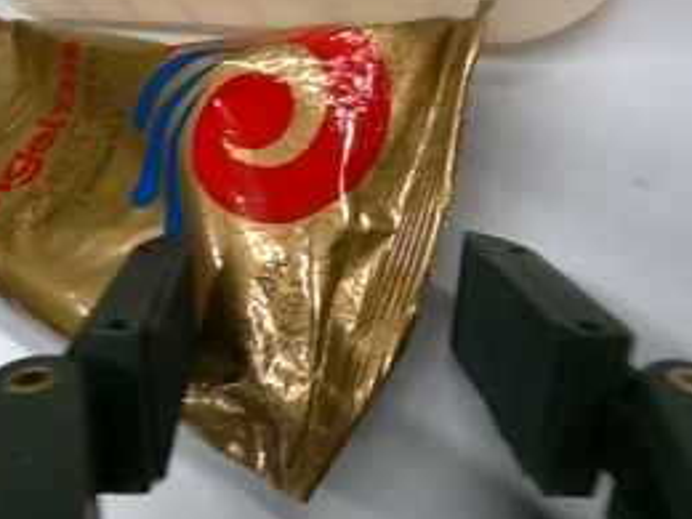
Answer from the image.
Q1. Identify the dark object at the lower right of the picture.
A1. It is one of the gripper's jaws.

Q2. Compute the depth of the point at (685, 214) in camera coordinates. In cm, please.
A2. Approximately 11.4 cm.

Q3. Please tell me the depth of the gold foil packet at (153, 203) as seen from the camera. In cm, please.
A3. Approximately 10.4 cm.

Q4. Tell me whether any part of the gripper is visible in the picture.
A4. Yes, dark gripper jaws are visible.

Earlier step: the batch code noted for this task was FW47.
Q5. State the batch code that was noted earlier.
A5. FW47

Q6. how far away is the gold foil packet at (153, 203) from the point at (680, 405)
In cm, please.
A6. Approximately 8.5 cm.

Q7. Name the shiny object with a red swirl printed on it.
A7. A foil packet

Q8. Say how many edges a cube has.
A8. A cube has twelve edges.

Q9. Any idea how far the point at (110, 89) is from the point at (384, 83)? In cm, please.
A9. Approximately 6.9 cm.

